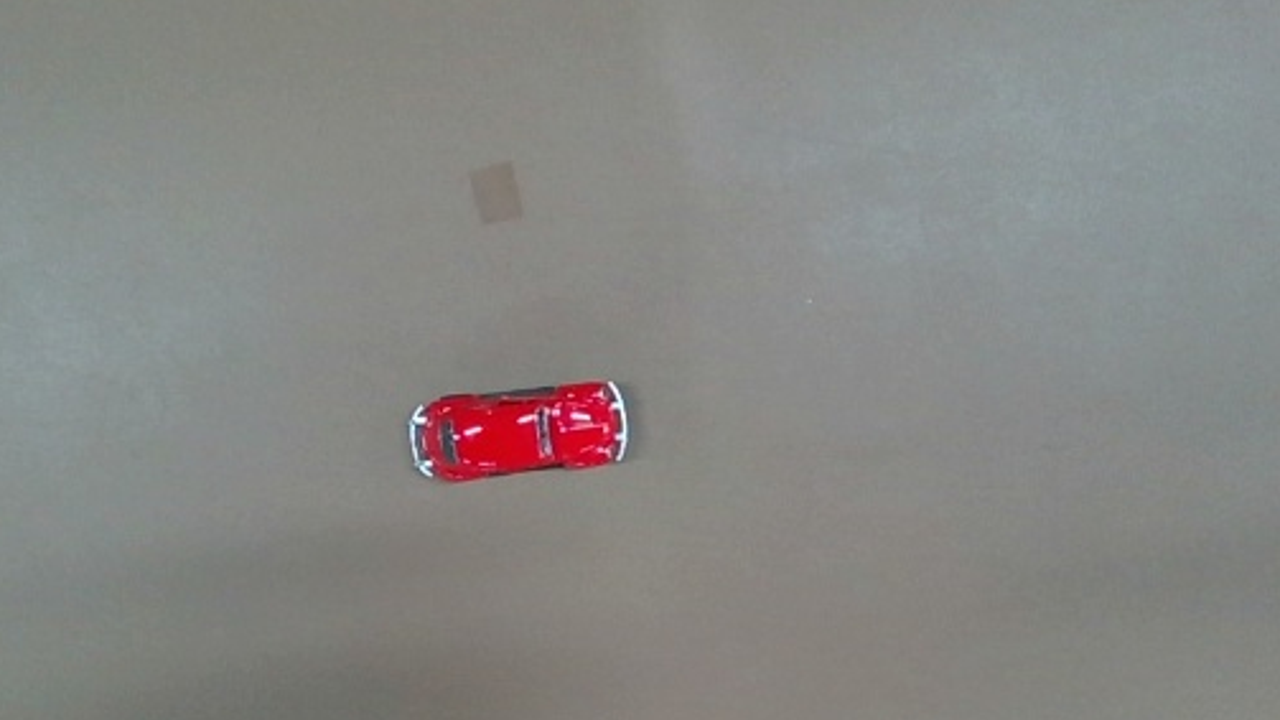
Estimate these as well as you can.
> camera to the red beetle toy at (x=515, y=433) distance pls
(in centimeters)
I'd estimate 52.2 cm.
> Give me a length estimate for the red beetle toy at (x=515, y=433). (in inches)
4.7 in end to end.
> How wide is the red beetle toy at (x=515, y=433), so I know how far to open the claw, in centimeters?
Just about 4.2 cm.
